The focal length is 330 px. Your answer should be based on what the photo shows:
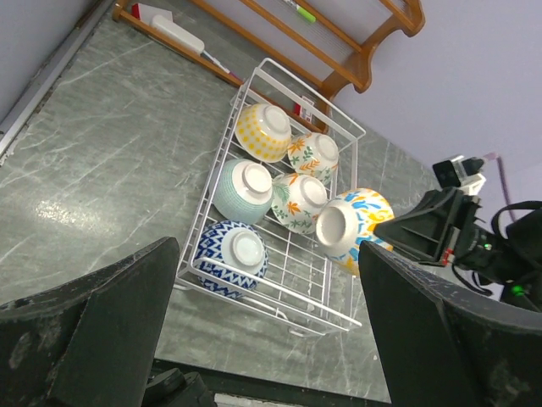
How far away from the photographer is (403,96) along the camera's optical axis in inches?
34.53

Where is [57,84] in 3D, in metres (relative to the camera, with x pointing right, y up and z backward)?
(-0.321, 0.182, -0.493)

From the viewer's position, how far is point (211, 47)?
709 mm

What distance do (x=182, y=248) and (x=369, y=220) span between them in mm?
278

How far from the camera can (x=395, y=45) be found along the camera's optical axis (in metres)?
0.764

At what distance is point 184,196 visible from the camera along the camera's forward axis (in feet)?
1.777

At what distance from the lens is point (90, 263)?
16.81 inches

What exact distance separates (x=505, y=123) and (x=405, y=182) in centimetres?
30.0

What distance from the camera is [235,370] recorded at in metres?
0.480

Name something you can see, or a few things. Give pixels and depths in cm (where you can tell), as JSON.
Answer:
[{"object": "held bowl", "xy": [354, 224], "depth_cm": 41.0}, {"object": "rack", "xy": [279, 292]}]

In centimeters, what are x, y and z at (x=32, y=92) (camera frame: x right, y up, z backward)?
(-35.0, 16.6, -48.2)

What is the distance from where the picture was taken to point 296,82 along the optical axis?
84.8cm

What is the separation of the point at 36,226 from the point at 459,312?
47.3 cm

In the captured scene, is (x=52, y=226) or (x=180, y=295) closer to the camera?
(x=52, y=226)

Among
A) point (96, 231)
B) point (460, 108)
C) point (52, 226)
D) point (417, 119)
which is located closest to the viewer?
point (52, 226)

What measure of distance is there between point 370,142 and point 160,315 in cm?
91.4

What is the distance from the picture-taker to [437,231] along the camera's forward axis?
413 millimetres

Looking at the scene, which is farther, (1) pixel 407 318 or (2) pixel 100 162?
(2) pixel 100 162
